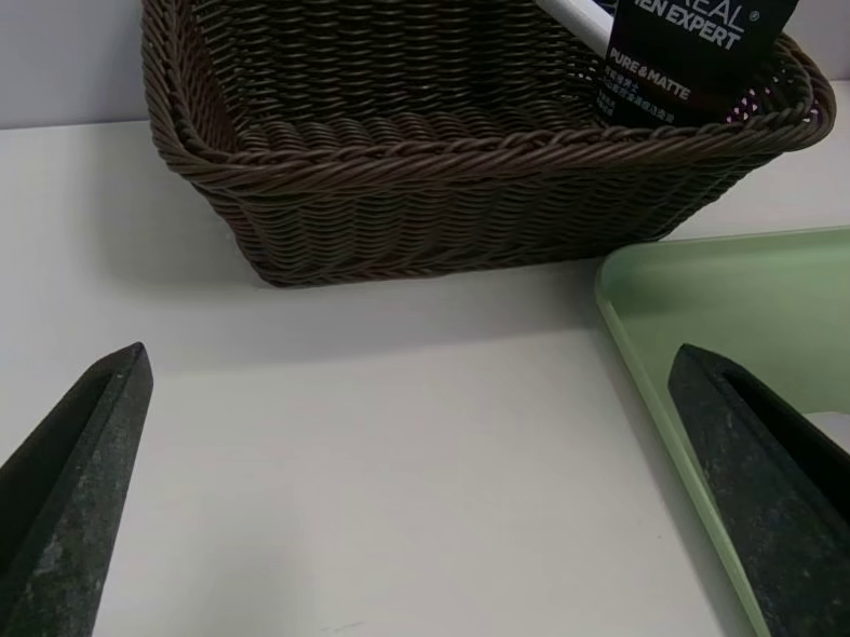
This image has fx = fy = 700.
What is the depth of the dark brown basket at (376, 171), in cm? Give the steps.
Actual span ≈ 27.1 cm
Edges: (154, 143), (814, 143)
Apparent span = 814 - 154 = 660 px
Depth = focal length · actual span / apparent span = 700 · 27.1 / 660 = 28.7 cm
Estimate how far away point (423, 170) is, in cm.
26.4
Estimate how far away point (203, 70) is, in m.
0.372
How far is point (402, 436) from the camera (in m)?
0.307
